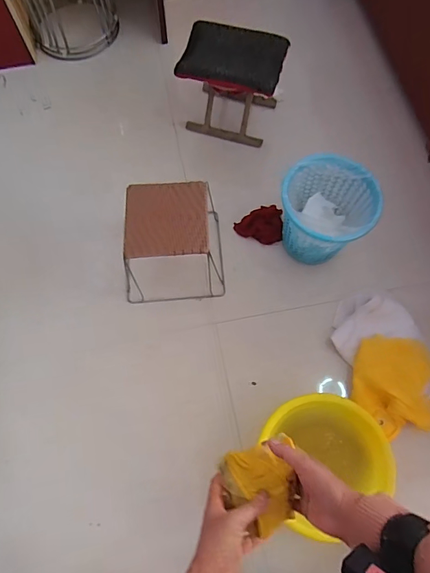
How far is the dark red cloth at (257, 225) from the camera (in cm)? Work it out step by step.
Edge pixels: (233, 225), (282, 225)
Real span ≈ 16.3 cm
Span in the image = 282 − 233 = 49 px
Focal length ≈ 400 px
Distance = focal length × real span / span in the image = 400 × 16.3 / 49 = 133.1 cm
